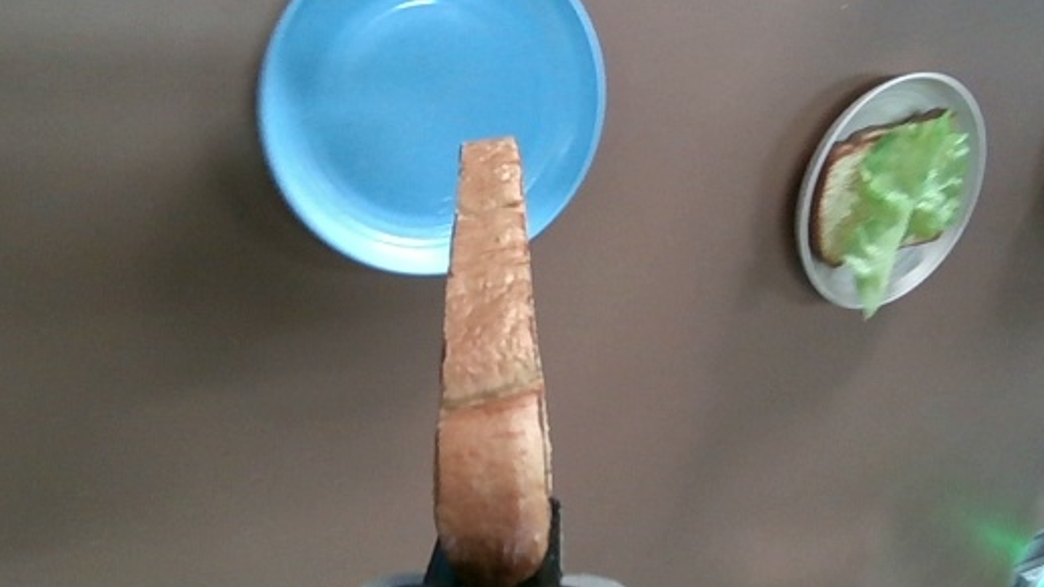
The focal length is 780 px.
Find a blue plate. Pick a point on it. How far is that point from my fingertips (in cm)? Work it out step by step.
Where the fingertips would meet: pixel (501, 542), depth ≈ 16.4 cm
Blue plate: pixel (434, 37), depth ≈ 44.4 cm
Ahead = object depth − fingertip depth = 44.4 − 16.4 = 28.0 cm
Right of the fingertips ≈ -5.6 cm
Down from the fingertips ≈ -18.1 cm
Total distance = √(ahead² + right² + down²) = √(28.0² + (-5.6)² + (-18.1)²) = 33.8 cm
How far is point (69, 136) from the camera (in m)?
0.387
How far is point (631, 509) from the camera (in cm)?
66.3
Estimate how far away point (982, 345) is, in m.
0.805
